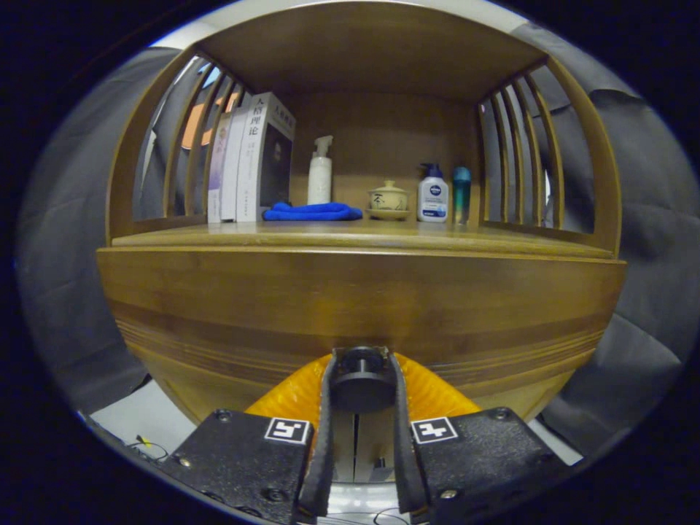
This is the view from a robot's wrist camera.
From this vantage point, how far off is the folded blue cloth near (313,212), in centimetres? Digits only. 34.7
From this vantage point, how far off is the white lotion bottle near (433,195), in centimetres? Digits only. 42.8
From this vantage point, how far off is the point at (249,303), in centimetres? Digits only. 13.7
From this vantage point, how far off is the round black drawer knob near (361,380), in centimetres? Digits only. 9.9
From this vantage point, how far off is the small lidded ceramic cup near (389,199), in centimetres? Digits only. 39.6
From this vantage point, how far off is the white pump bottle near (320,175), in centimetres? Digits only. 42.2
